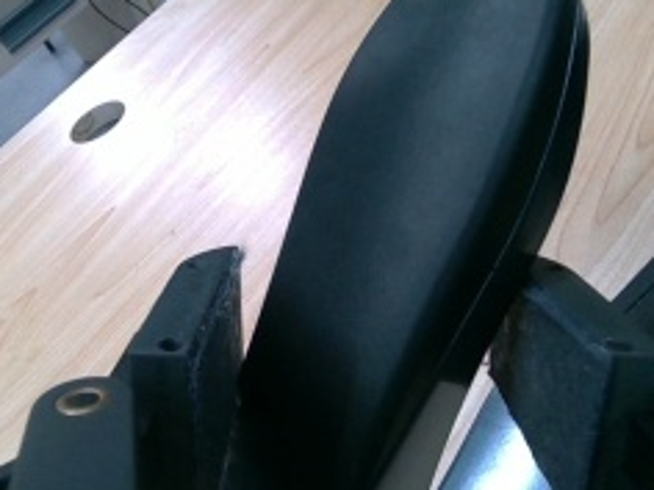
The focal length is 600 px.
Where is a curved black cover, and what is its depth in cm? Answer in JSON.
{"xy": [439, 161], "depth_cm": 7.9}
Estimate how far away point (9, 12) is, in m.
1.404
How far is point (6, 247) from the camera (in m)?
0.410
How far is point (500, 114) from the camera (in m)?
0.075
